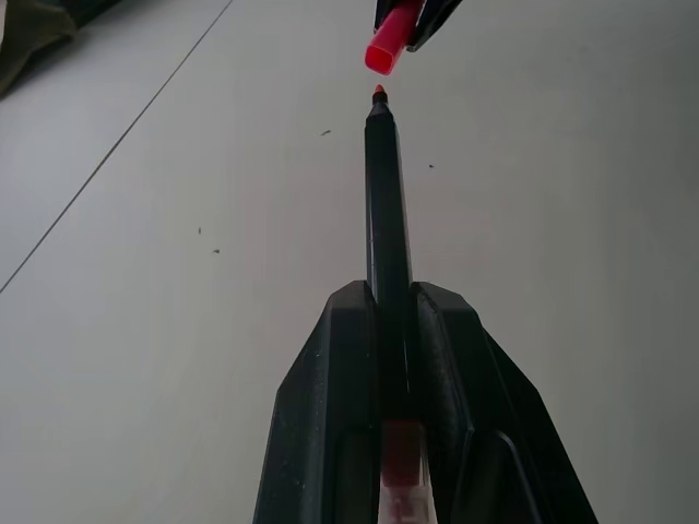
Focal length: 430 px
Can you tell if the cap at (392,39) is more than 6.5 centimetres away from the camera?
Yes
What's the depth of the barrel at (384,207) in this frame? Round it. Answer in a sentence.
By my estimate, the barrel at (384,207) is 10 centimetres from the camera.
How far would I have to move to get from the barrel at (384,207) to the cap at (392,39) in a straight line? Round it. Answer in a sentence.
The barrel at (384,207) and the cap at (392,39) are 7 centimetres apart.
